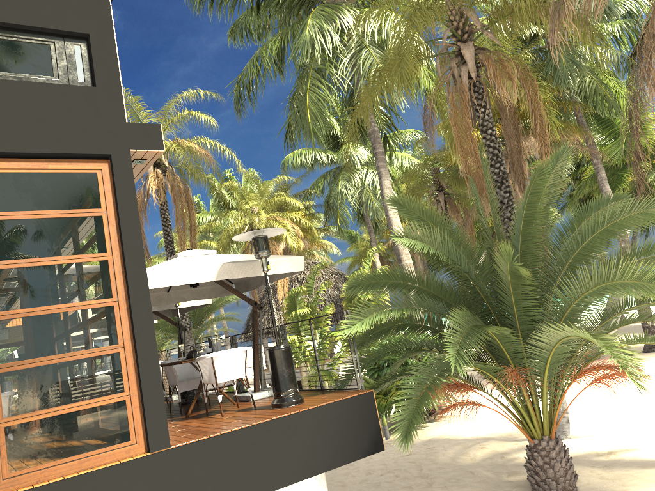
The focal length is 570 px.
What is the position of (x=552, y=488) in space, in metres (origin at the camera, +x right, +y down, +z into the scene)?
(2.92, 3.29, 7.36)

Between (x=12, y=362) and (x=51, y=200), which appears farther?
(x=51, y=200)

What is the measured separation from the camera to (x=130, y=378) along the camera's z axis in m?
5.40

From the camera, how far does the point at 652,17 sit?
29.3ft

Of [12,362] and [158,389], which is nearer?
[12,362]

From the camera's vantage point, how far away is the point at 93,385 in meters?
5.23

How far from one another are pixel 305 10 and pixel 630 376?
15.9 meters

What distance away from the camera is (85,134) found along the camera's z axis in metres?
5.64

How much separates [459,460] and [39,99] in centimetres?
832

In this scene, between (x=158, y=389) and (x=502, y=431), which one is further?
(x=502, y=431)

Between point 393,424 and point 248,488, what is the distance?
9.18 m

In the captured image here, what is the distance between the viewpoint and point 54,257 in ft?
17.4

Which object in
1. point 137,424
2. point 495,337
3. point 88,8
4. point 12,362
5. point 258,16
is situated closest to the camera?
point 12,362

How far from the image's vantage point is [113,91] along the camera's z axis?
5.90 metres

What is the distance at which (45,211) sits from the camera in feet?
17.5

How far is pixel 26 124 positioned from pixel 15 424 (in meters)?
2.71

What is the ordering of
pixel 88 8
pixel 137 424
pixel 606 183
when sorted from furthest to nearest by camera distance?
pixel 606 183 > pixel 88 8 > pixel 137 424

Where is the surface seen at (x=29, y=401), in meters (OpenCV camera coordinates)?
(-2.58, 1.45, 4.92)

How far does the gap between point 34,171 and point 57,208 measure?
412 mm

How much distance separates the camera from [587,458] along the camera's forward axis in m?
8.50

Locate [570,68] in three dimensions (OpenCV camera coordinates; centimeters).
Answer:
(829, -567, 1938)

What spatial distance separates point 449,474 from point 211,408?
385cm

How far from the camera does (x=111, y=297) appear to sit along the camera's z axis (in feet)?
18.0
